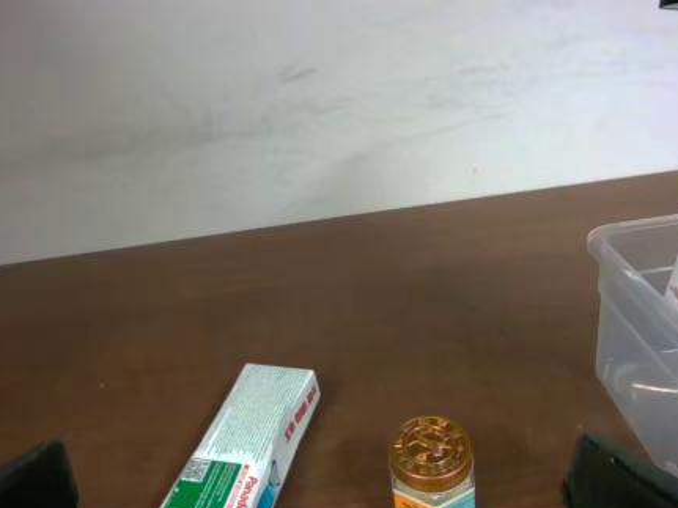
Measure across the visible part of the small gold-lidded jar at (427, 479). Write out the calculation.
True size ~ 3.7 cm
Edges: (391, 481), (472, 477)
Size in pixels = sqrt((472 - 391)**2 + (481 - 477)**2) = 81 px
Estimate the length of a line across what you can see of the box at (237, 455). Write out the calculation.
True size ~ 5.1 cm
Edges: (202, 441), (285, 475)
Size in pixels = sqrt((285 - 202)**2 + (475 - 441)**2) = 90 px
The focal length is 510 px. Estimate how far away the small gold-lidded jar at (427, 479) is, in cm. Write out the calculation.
Depth = focal length * true size / size in pixels = 510 * 3.7 / 81 = 23.3 cm
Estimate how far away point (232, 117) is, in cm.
57.2
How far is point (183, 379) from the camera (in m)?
0.397
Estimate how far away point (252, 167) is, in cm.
59.9
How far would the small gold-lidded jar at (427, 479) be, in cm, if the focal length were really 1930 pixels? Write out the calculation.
Depth = focal length * true size / size in pixels = 1930 * 3.7 / 81 = 88.2 cm
